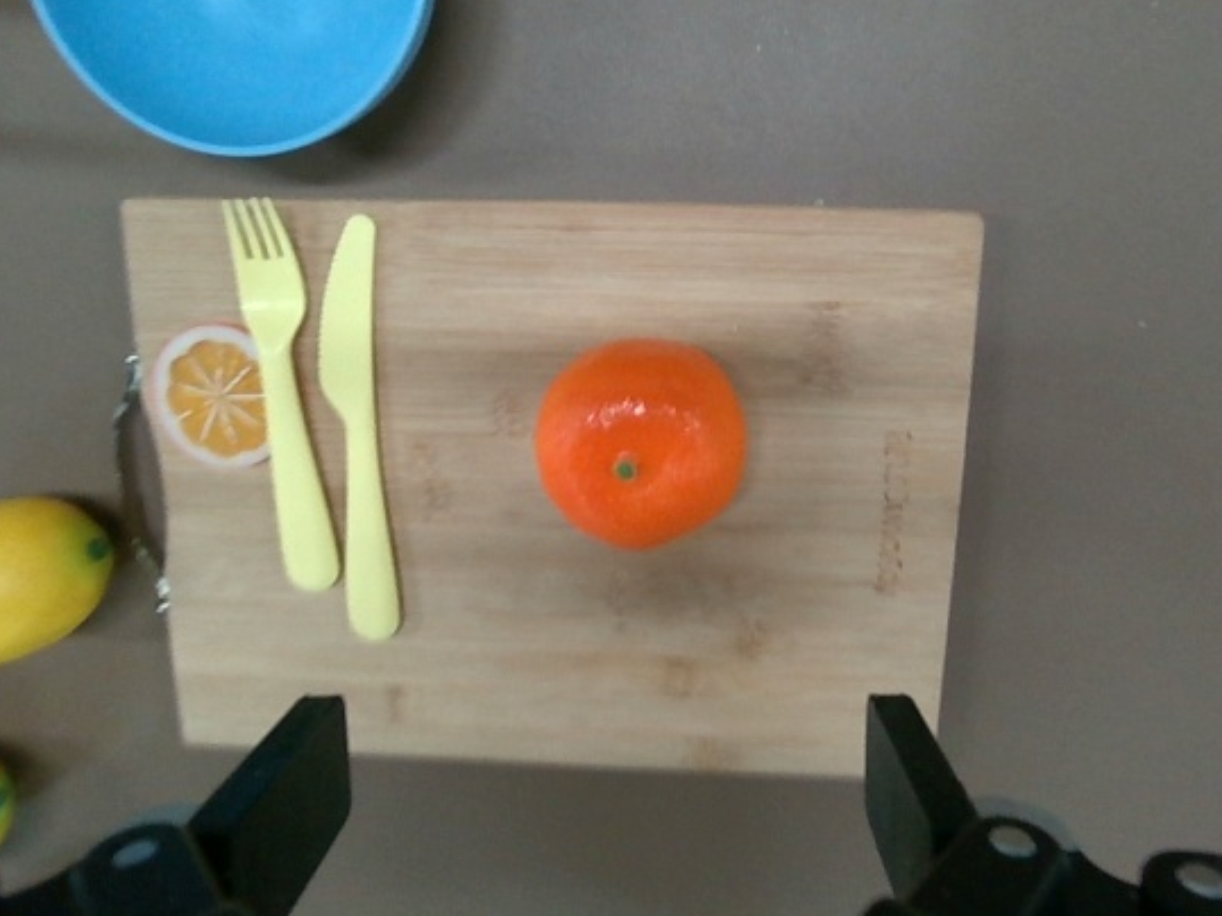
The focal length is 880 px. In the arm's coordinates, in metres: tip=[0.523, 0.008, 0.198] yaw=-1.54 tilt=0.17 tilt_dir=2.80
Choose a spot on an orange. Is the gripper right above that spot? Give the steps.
Orange: pixel (640, 422)
Where the gripper would land: (657, 475)
Error right in the image ≈ -0.005 m
Error up in the image ≈ 0.018 m
Image right, in the arm's axes = (cos(yaw), sin(yaw)) = (cos(-1.54), sin(-1.54)) = (0.031, -1.000)
Image up, in the arm's axes = (-sin(yaw), cos(yaw)) = (1.000, 0.031)
Move = error right × image right + error up × image up = -0.005 × (0.031, -1.000) + 0.018 × (1.000, 0.031) = (0.018, 0.006) m
Target = tip + move = (0.523, 0.008) + (0.018, 0.006) = (0.541, 0.014) m
Length of the move = √(0.018² + 0.006²) = 0.019 m
Lined up (within 0.02 m)? 0.019 < 0.02, so yes
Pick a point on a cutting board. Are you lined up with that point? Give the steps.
Cutting board: pixel (731, 649)
Where the gripper would land: (657, 475)
Error right in the image ≈ 0.025 m
Error up in the image ≈ -0.097 m
Image right, in the arm's axes = (cos(yaw), sin(yaw)) = (cos(-1.54), sin(-1.54)) = (0.031, -1.000)
Image up, in the arm's axes = (-sin(yaw), cos(yaw)) = (1.000, 0.031)
Move = error right × image right + error up × image up = 0.025 × (0.031, -1.000) + (-0.097) × (1.000, 0.031) = (-0.096, -0.028) m
Target = tip + move = (0.523, 0.008) + (-0.096, -0.028) = (0.427, -0.020) m
Length of the move = √((-0.096)² + (-0.028)²) = 0.100 m
Lined up (within 0.02 m)? 0.100 ≥ 0.02, so no
